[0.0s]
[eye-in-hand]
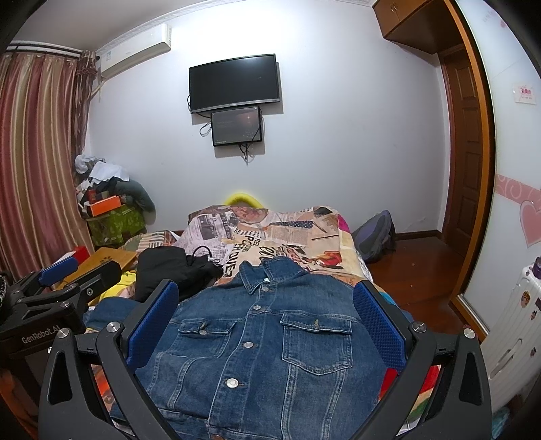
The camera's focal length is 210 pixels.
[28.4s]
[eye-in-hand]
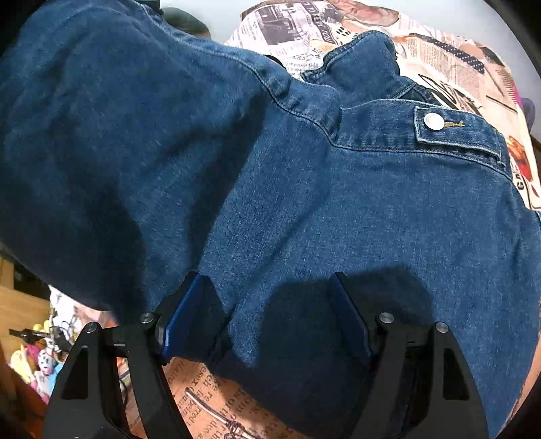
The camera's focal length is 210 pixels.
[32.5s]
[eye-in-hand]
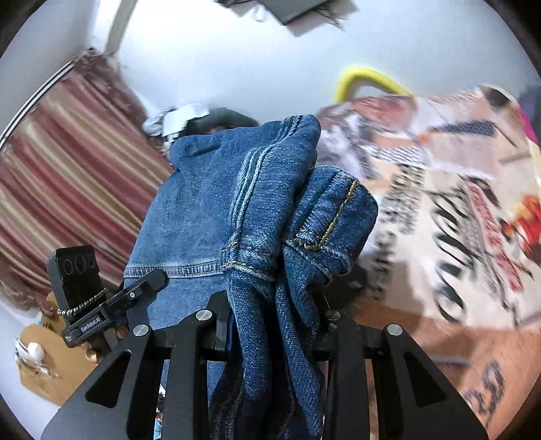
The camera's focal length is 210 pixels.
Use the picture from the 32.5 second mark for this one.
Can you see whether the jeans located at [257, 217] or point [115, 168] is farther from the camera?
point [115, 168]
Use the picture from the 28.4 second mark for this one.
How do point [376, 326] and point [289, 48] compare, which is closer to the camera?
point [376, 326]
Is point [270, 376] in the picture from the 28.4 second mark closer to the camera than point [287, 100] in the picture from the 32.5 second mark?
yes
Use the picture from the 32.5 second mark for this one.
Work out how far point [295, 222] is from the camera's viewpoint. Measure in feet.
about 0.3 ft
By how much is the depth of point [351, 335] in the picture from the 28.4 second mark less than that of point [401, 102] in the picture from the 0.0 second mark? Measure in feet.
4.2 ft
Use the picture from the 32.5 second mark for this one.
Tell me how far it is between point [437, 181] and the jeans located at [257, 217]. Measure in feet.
about 1.3 ft
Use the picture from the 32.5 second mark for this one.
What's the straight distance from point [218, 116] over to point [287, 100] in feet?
about 1.6 ft
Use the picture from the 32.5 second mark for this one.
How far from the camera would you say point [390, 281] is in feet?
about 0.8 ft
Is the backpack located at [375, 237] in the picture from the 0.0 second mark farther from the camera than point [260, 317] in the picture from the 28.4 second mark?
yes
